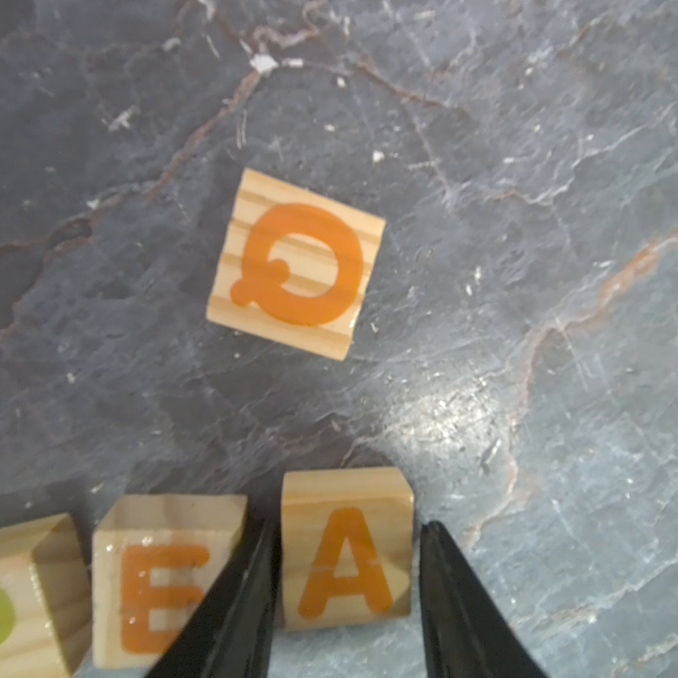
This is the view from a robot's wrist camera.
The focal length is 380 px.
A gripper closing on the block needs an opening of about 2.9 centimetres.
